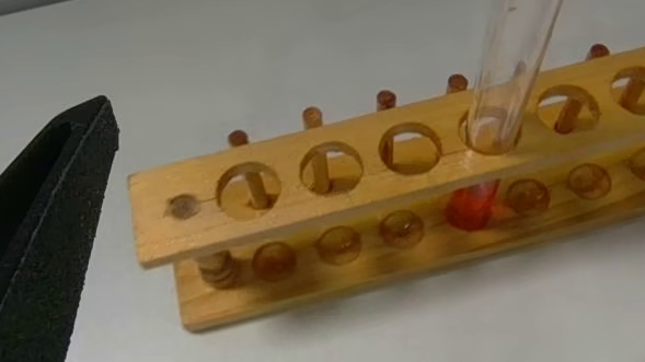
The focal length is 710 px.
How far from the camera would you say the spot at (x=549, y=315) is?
Approximately 30.5 centimeters

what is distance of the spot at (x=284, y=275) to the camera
Approximately 31.1 centimeters

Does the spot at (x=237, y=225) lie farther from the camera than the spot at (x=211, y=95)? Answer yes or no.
No

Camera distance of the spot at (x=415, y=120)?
Approximately 25.4 centimeters

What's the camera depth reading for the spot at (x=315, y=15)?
Approximately 39.6 centimeters

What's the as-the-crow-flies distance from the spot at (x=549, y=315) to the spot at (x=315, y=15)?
Approximately 20.4 centimeters

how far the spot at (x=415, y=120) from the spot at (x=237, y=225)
Approximately 7.4 centimeters

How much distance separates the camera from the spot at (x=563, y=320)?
Approximately 30.3 centimeters

